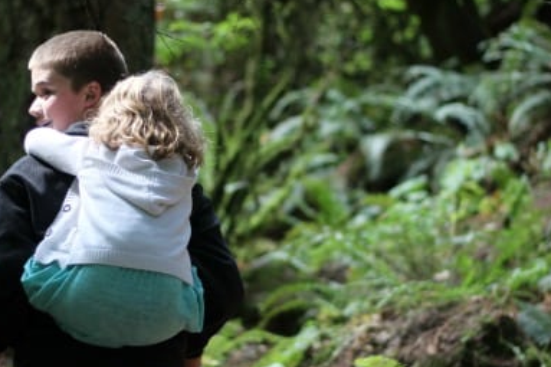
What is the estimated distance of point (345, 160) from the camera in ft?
70.1

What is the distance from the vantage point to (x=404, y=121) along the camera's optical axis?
841 inches

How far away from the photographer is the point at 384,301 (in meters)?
11.8

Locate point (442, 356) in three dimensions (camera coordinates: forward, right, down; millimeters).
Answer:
(10237, 829, 857)

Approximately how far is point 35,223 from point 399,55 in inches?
744

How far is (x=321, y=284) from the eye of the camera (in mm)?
14783

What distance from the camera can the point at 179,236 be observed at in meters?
5.41

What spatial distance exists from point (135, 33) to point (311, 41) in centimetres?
1330

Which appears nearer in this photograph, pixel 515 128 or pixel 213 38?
pixel 515 128

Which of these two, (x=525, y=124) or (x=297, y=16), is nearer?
(x=525, y=124)

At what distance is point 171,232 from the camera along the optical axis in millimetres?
5356

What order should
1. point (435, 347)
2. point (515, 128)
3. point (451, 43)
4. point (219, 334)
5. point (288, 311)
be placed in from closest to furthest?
point (435, 347) < point (219, 334) < point (288, 311) < point (515, 128) < point (451, 43)

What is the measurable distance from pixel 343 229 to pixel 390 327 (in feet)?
19.2

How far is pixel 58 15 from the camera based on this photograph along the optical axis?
11013 mm

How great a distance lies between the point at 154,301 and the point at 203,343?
32.6 inches

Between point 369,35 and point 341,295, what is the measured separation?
1081 centimetres

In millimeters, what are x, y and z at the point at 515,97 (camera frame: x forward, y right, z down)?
(19240, 2237, -804)

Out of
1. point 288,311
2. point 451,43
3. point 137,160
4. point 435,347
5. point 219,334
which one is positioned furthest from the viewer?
point 451,43

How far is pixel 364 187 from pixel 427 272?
20.3 feet

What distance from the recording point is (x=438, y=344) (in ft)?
34.3

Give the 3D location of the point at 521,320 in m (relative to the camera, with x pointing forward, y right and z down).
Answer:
(10.62, 1.27, 0.70)

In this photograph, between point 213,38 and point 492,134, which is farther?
point 213,38

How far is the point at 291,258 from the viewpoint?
16.2 metres
